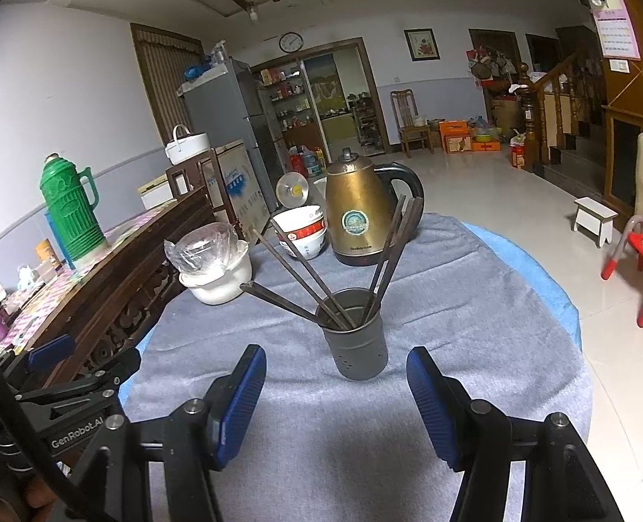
How much distance separates the camera from the spot at <276, 49>, in meters? Just the number.
=> 3.66
How much distance separates the camera from the spot at <430, 335>, in meters? Just the number.
=> 0.39
How much distance separates the camera from the spot at <275, 206>, in meters? Just the number.
=> 3.12
How much distance separates the camera from the spot at <454, 490>, in meters? Just the number.
=> 0.20
How much distance separates the camera from the spot at <159, 144>, in meters? Just the number.
=> 2.18
How much distance separates the camera from the spot at <359, 47>, in meters? Just the number.
=> 3.61
Report the point-to-point distance between the spot at <276, 49> and the spot at <454, 490>. (in meters) Just the number.
=> 5.10
How long would a straight line from the spot at <359, 47> to the spot at <275, 206> be, in meters? Just the number.
=> 3.02
